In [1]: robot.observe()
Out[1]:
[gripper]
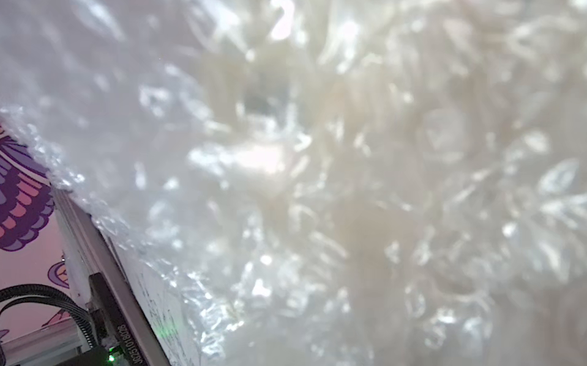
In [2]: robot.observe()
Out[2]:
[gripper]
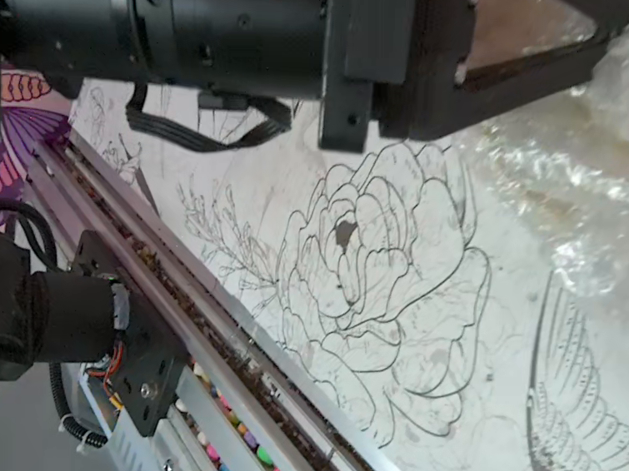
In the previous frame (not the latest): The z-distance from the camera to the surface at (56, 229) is 66.0 cm.
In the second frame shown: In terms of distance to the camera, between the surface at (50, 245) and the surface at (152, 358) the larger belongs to the surface at (50, 245).
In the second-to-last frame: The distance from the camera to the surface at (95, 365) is 39.1 cm.
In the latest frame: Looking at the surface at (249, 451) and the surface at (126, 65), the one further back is the surface at (249, 451).
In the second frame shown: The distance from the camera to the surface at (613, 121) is 16.7 cm.
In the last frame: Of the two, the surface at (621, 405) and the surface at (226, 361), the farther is the surface at (226, 361).
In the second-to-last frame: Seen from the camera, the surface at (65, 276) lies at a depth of 70.6 cm.
